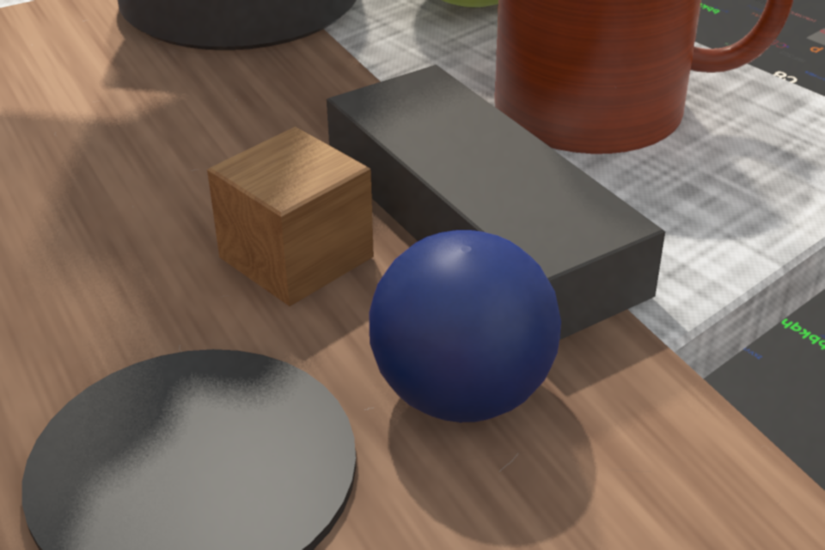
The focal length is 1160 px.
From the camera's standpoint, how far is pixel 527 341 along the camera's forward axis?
31.9 centimetres

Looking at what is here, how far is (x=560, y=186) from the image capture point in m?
0.40

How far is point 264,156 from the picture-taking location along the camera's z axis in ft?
1.30

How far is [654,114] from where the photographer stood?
465 mm

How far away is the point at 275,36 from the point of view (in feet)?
1.77

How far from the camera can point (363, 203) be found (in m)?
0.40

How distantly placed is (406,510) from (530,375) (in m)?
0.05

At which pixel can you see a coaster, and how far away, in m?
(192, 459), 0.334 m

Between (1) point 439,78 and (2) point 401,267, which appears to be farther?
(1) point 439,78

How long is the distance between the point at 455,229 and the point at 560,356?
57mm

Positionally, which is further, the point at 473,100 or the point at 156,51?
the point at 156,51

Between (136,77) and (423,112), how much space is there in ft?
0.51

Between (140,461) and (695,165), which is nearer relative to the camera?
(140,461)

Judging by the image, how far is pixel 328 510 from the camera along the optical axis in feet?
1.04

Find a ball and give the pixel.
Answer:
[464,326]

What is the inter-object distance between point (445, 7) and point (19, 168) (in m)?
0.23

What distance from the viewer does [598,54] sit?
0.44 m

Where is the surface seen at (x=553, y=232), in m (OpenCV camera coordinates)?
(0.046, -0.014, 0.377)

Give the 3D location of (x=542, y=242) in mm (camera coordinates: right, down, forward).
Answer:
(42, -10, 373)
